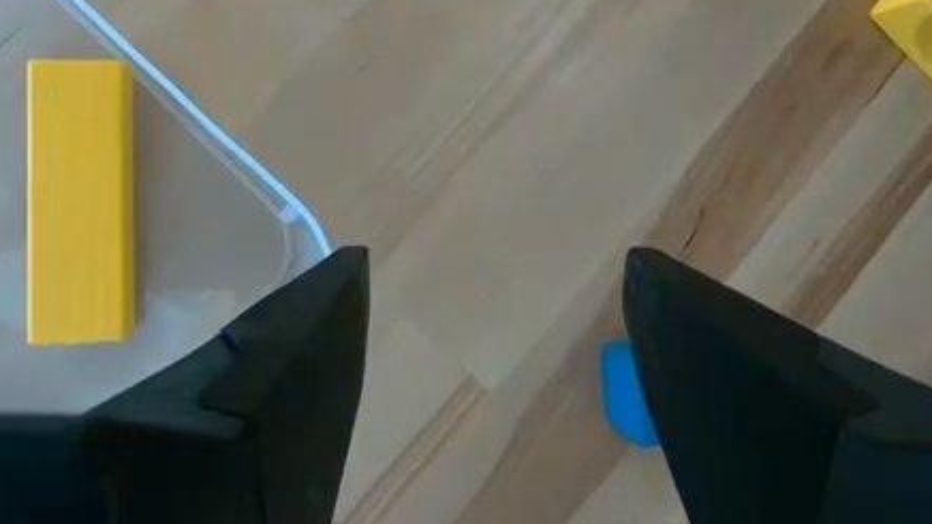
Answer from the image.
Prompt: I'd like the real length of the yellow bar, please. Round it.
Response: In real life, the yellow bar is about 9 cm long.

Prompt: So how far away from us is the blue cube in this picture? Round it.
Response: The camera sees the blue cube at a depth of 26 cm.

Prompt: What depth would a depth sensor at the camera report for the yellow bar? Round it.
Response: The yellow bar sits 22 cm from the camera.

